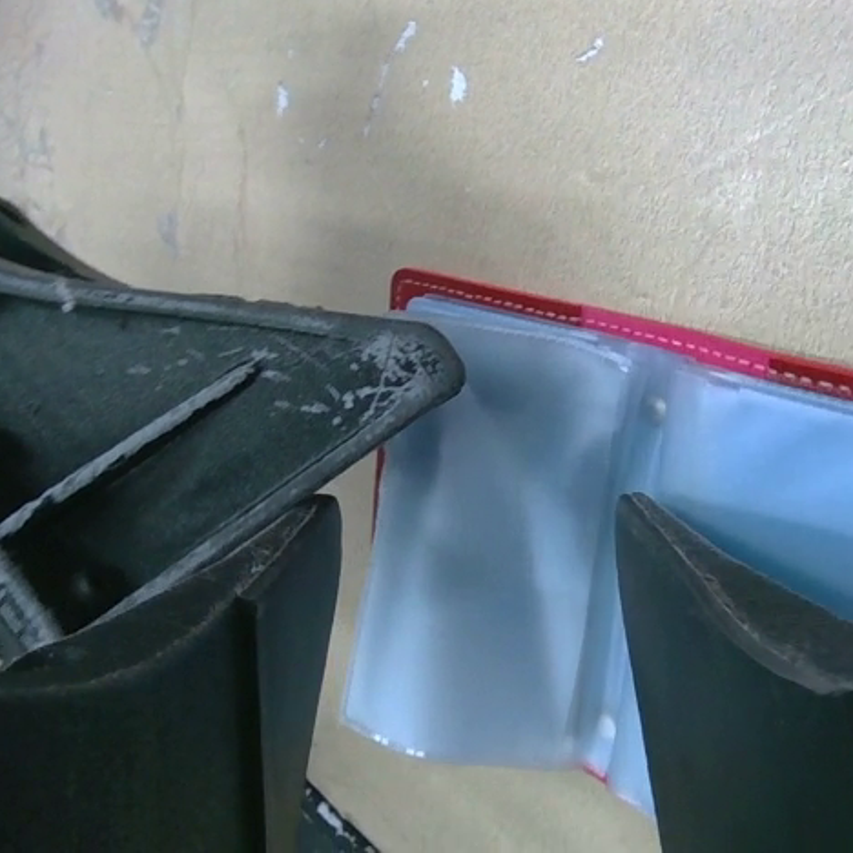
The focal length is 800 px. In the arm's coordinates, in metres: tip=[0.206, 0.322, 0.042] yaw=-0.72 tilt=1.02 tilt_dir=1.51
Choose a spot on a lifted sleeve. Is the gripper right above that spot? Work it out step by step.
Lifted sleeve: pixel (500, 507)
Going straight down, the gripper lands at: (529, 495)
Offset right in the image ≈ -0.007 m
Offset up in the image ≈ -0.003 m
Image right, in the arm's axes = (cos(yaw), sin(yaw)) = (cos(-0.72), sin(-0.72)) = (0.752, -0.659)
Image up, in the arm's axes = (-sin(yaw), cos(yaw)) = (0.659, 0.752)
Move = offset right × image right + offset up × image up = -0.007 × (0.752, -0.659) + (-0.003) × (0.659, 0.752) = (-0.007, 0.002) m
Goal = tip + move = (0.206, 0.322) + (-0.007, 0.002) = (0.199, 0.324) m
Distance to move = √((-0.007)² + 0.002²) = 0.007 m
Lined up (within 0.02 m)? 0.007 < 0.02, so yes
